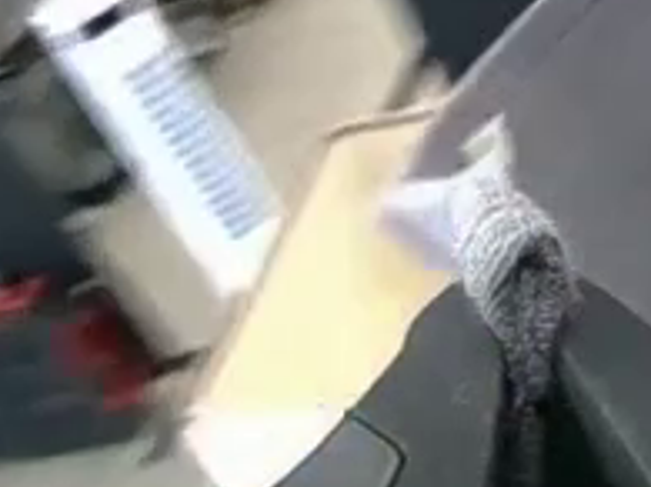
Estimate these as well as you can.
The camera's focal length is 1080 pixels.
Tell me how far it is between the point at (305, 251) and the point at (479, 448). I need it in millimetres. Around 698 mm.
Give me the depth of the point at (479, 448). I need it in millimetres. Around 69 mm.
Report the depth value at the point at (258, 321). I need it in millimetres. It's roughly 713 mm from the lens.
Compare the depth of the point at (68, 321) and the point at (135, 51); which is closer to the camera? The point at (135, 51) is closer.
